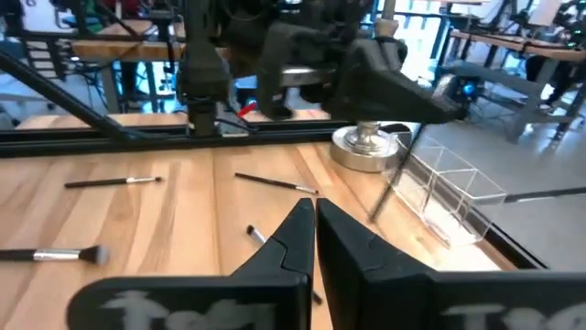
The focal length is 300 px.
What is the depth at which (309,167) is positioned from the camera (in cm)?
53.4

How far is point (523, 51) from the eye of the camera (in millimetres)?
2630

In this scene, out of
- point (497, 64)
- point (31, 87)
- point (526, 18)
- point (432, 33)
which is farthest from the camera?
point (432, 33)

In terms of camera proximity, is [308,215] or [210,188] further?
[210,188]

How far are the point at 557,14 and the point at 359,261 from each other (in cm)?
362.9

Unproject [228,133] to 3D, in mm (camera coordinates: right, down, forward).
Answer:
(-121, -55, 578)

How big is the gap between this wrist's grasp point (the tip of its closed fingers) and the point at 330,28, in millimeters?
167

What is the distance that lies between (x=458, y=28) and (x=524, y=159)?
6.319 feet

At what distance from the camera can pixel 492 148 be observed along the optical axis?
8.676 ft

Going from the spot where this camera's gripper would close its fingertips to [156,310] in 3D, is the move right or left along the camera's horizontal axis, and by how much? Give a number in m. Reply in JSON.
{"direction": "left", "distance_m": 0.026}

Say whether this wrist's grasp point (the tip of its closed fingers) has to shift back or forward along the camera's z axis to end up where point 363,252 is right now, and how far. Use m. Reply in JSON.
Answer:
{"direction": "back", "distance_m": 0.042}

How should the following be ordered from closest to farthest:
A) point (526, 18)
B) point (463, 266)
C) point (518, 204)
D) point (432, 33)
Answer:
point (463, 266) → point (518, 204) → point (526, 18) → point (432, 33)

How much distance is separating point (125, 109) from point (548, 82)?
10.861ft

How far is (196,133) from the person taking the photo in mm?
559

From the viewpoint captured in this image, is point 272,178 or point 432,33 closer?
point 272,178

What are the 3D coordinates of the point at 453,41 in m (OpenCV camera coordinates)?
(1.954, -1.444, 3.556)

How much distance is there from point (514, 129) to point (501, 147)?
11.36 inches

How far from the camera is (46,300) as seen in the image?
282 millimetres

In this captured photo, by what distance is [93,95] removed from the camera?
148.4 centimetres

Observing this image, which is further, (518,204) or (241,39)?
(518,204)

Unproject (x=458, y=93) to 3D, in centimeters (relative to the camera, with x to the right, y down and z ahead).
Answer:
(175.5, -71.3, 311.2)

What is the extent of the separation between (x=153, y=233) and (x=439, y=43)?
4668 millimetres

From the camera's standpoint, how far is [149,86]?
2.487 m

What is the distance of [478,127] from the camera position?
3.067 m

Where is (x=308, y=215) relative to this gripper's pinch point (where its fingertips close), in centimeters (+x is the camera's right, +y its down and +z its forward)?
(-0.6, -0.3, -2.1)

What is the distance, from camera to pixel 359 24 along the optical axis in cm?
22.9

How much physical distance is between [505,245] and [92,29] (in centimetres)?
179.6
